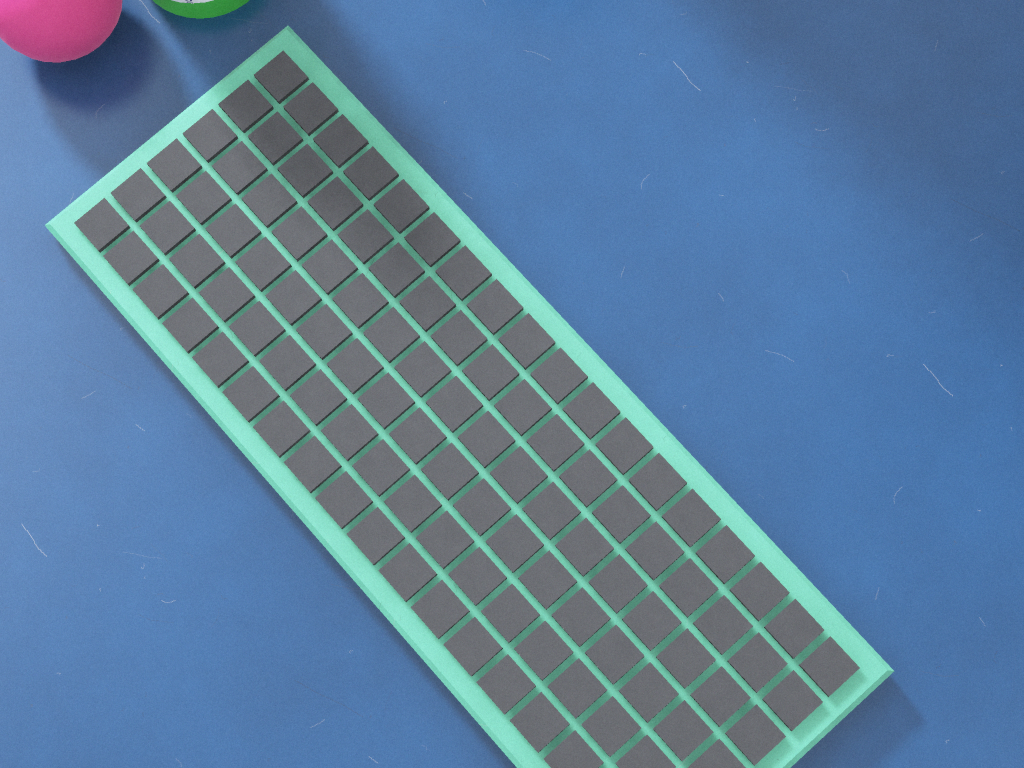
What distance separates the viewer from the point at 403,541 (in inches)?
28.83

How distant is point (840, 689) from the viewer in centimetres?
71.1

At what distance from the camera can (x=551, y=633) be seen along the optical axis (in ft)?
2.356

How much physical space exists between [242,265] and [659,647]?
224mm

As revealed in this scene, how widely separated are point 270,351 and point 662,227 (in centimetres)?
16.7

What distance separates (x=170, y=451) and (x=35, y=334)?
7.6 cm

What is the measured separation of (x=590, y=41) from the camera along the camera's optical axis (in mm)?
794

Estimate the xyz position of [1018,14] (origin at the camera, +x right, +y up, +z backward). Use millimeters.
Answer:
(211, 154, -789)

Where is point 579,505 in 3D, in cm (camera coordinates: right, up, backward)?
(2.6, -4.7, -73.3)

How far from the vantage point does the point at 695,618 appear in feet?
2.363

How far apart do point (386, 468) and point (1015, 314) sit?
0.258 metres

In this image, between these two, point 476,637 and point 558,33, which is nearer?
point 476,637

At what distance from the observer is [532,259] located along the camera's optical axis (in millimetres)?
772

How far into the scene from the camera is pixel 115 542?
751 mm

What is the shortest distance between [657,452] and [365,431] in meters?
0.114

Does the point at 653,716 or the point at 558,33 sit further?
the point at 558,33

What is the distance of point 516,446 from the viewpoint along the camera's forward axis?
73.9 cm

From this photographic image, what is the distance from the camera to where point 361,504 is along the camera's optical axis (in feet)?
2.406

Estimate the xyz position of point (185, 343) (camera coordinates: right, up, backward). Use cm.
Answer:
(-13.0, 1.6, -75.2)

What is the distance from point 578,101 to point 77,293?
0.221m
